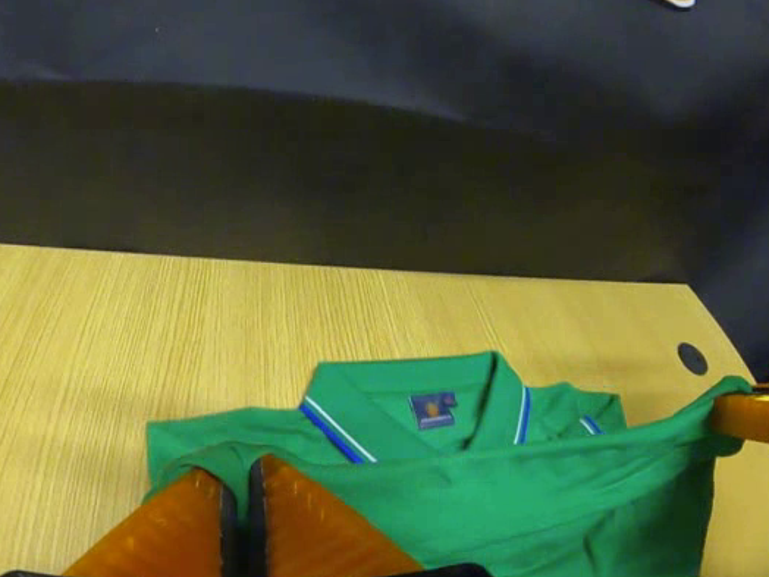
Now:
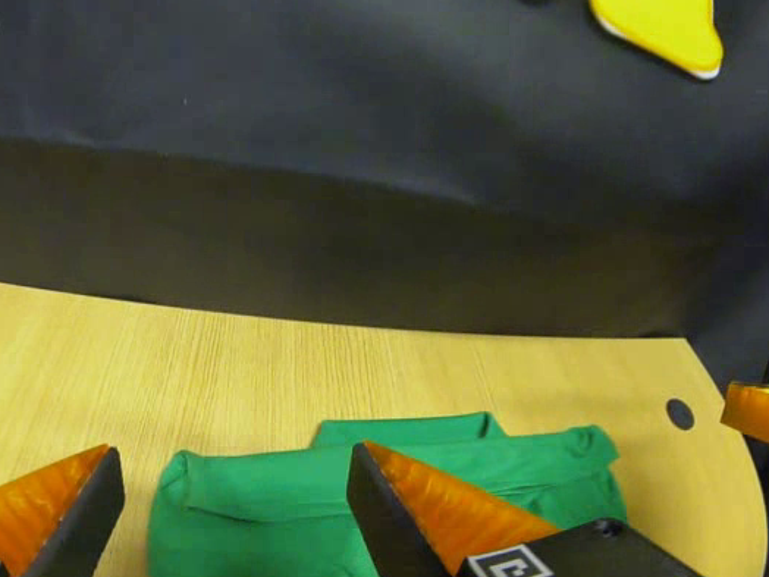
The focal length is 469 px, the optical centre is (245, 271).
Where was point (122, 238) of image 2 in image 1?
[99, 181]
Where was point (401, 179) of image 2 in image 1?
[383, 103]
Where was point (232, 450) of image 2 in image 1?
[222, 400]
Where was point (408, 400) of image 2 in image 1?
[409, 340]
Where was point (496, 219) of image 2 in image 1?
[485, 145]
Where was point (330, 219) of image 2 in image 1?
[313, 148]
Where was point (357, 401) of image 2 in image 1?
[354, 341]
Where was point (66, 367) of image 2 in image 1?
[45, 320]
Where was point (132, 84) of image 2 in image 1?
[104, 19]
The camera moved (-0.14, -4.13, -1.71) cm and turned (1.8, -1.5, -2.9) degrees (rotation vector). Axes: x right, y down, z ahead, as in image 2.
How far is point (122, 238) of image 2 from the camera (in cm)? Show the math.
Same point in image 1: (99, 181)
Lens distortion: too large to triangulate
Depth ≈ 35.2 cm
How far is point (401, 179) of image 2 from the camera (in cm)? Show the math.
Same point in image 1: (383, 103)
Lens distortion: too large to triangulate
Depth ≈ 29.7 cm
